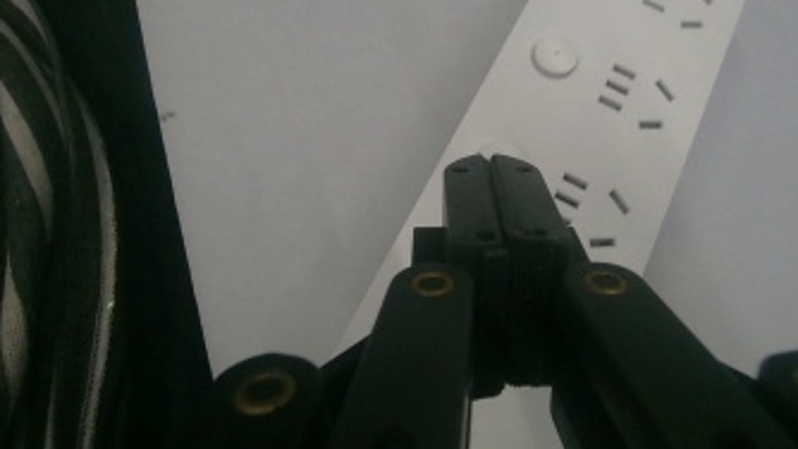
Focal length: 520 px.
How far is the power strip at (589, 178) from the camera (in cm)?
15.6
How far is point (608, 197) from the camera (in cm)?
15.5
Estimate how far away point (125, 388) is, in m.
0.20
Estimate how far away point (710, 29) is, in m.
0.18
